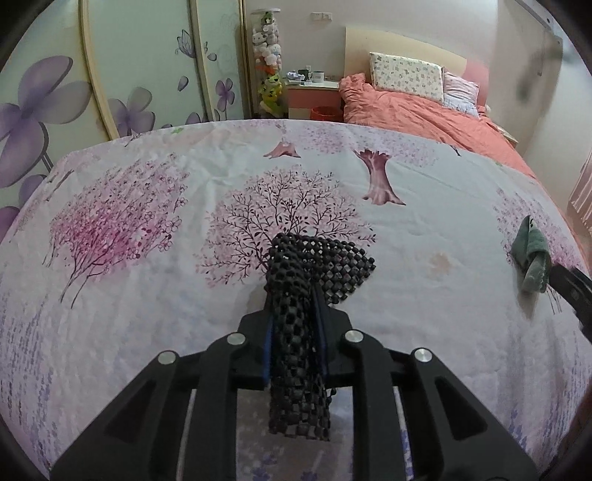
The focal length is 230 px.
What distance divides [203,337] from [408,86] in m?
2.062

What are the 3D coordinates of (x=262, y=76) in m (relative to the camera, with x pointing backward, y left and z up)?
(-1.629, 0.293, 1.471)

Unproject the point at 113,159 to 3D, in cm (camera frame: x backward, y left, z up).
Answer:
(-27.2, 30.3, 13.6)

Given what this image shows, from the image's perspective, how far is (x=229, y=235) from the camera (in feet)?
0.545

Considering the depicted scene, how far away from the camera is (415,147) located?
0.264 metres

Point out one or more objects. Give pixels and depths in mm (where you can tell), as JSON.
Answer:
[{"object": "flower-print sheet", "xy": [148, 296], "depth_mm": 131}, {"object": "black mesh strip", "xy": [296, 296]}]

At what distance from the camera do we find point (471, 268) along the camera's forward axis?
145mm

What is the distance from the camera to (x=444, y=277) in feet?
0.464

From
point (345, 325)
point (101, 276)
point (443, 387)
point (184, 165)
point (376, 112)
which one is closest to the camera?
point (443, 387)

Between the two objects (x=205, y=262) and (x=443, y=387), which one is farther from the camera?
(x=205, y=262)

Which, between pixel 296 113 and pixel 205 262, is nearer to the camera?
pixel 205 262

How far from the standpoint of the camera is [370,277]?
14.3 cm

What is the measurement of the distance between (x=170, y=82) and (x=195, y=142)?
1.011 m

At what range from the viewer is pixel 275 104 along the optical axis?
5.820 feet

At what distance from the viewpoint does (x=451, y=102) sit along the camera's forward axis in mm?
1353

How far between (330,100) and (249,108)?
829 mm

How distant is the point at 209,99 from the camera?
1199mm

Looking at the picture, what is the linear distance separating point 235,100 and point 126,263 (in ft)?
6.434
